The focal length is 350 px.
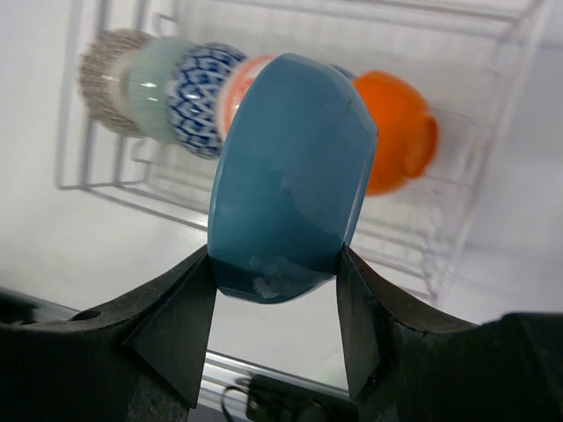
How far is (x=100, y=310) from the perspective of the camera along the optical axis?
0.08 meters

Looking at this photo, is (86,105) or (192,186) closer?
(86,105)

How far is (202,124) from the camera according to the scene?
316mm

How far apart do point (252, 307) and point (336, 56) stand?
33.9 centimetres

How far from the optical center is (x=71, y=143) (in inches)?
20.52

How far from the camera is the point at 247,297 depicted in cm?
13.7

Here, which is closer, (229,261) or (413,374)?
(413,374)

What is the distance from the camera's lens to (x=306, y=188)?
11.9 cm

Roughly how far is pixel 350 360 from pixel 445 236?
331mm

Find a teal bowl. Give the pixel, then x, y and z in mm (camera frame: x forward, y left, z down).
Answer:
(290,176), at (117, -1, -11)

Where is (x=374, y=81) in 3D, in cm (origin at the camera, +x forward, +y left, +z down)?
(28.3, -7.1, -10.5)

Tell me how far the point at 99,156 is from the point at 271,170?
1.594ft

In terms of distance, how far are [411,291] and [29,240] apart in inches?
23.85

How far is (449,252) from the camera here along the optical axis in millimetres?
398

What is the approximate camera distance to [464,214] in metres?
0.39

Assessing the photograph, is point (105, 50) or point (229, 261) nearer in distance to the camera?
point (229, 261)

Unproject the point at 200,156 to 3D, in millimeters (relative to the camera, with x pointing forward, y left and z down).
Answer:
(355, 91, -55)

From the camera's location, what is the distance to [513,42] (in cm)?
35.1
